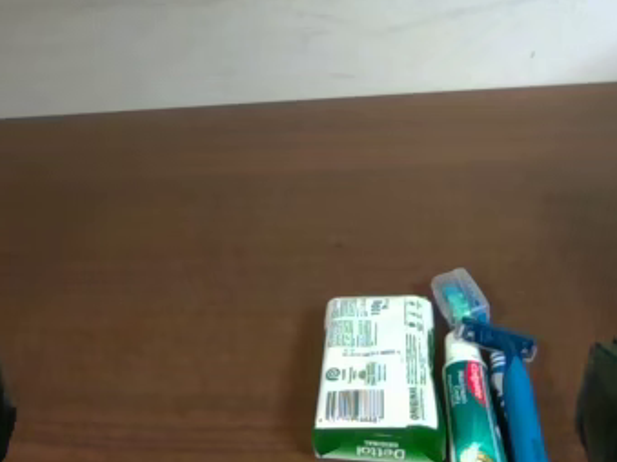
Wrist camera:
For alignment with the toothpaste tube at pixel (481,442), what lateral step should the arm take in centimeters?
right 7.8 centimeters
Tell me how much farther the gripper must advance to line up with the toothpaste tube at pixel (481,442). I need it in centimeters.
10.1 centimeters
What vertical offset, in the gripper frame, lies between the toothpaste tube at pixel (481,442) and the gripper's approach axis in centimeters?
down 14.0 centimeters
